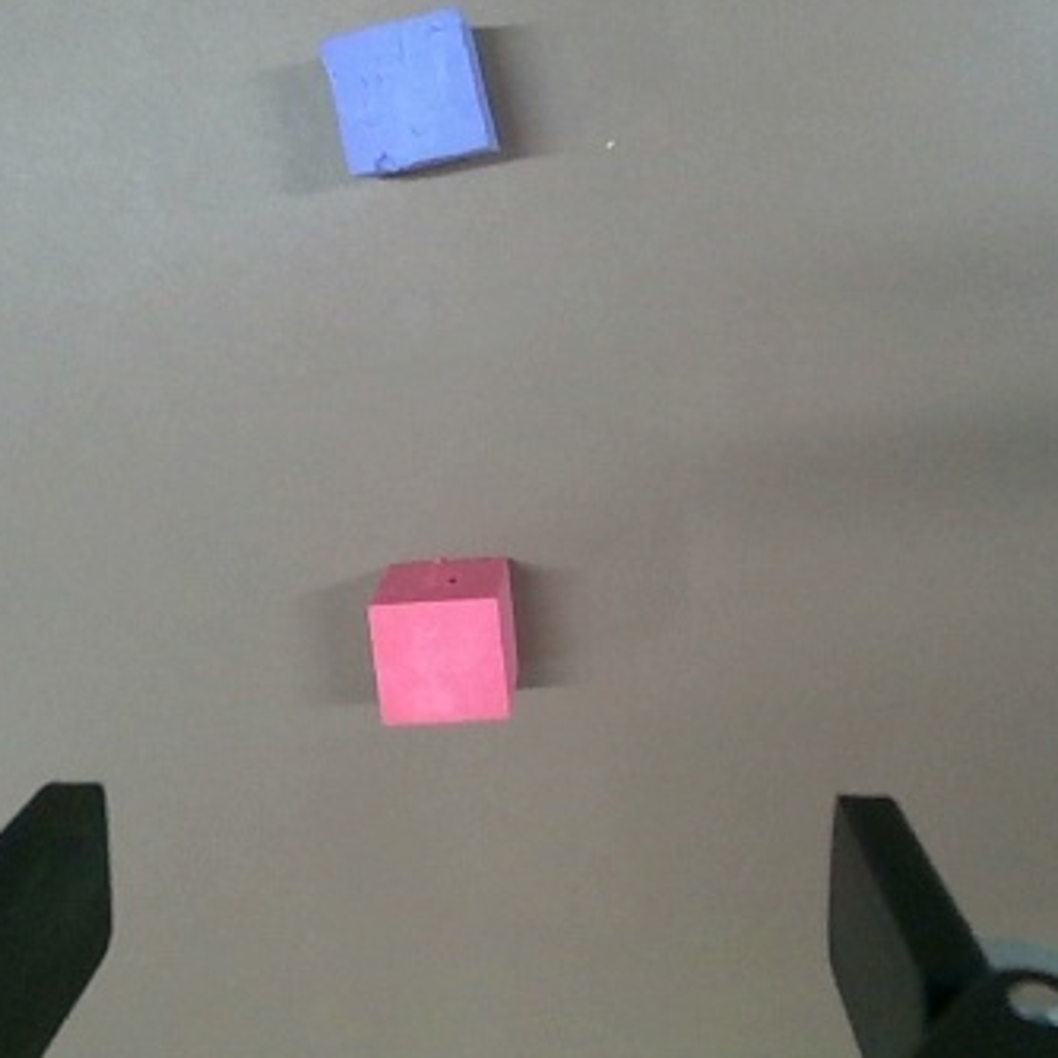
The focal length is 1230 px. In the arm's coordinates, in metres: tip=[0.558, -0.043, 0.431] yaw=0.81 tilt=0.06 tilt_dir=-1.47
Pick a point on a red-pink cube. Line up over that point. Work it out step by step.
Red-pink cube: at (445, 644)
Where the gripper would land: (562, 410)
Error right in the image ~ -0.053 m
Error up in the image ~ -0.099 m
Image right, in the arm's axes = (cos(yaw), sin(yaw)) = (cos(0.81), sin(0.81)) = (0.689, 0.724)
Image up, in the arm's axes = (-sin(yaw), cos(yaw)) = (-0.724, 0.689)
Move = error right * image right + error up * image up = -0.053 * (0.689, 0.724) + (-0.099) * (-0.724, 0.689) = (0.035, -0.107) m
Target = tip + move = (0.558, -0.043) + (0.035, -0.107) = (0.593, -0.150) m
Length of the move = sqrt(0.035**2 + (-0.107)**2) = 0.113 m
Lined up already (within 0.02 m)? 0.113 >= 0.02, so no
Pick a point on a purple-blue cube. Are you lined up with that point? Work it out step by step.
Purple-blue cube: at (407, 99)
Where the gripper would land: (562, 410)
Error right in the image ~ -0.062 m
Error up in the image ~ 0.142 m
Image right, in the arm's axes = (cos(yaw), sin(yaw)) = (cos(0.81), sin(0.81)) = (0.689, 0.724)
Image up, in the arm's axes = (-sin(yaw), cos(yaw)) = (-0.724, 0.689)
Move = error right * image right + error up * image up = -0.062 * (0.689, 0.724) + 0.142 * (-0.724, 0.689) = (-0.146, 0.053) m
Target = tip + move = (0.558, -0.043) + (-0.146, 0.053) = (0.412, 0.010) m
Length of the move = sqrt((-0.146)**2 + 0.053**2) = 0.155 m
Lined up (within 0.02 m)? 0.155 >= 0.02, so no
